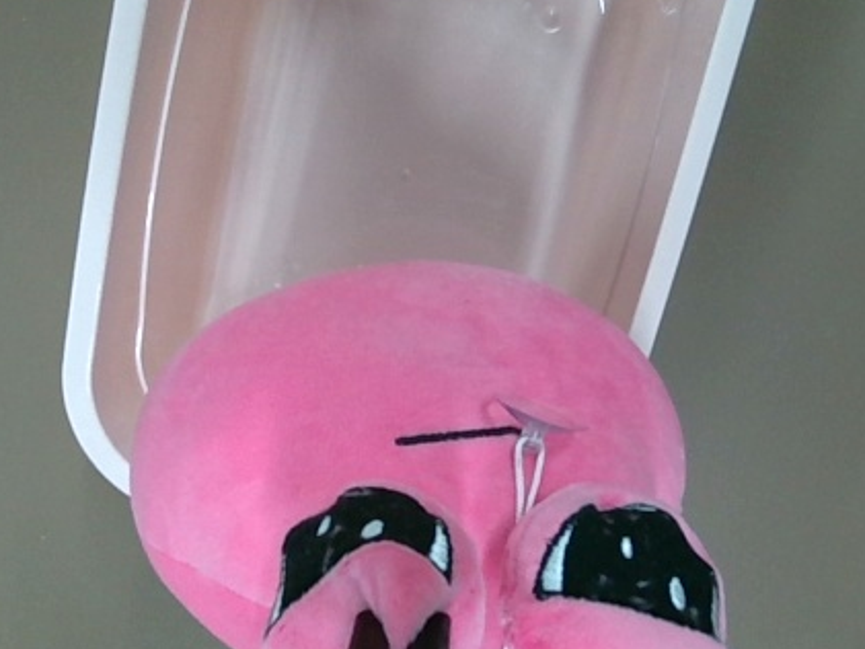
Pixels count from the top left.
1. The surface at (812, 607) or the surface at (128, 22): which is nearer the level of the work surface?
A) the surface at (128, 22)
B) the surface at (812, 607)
B)
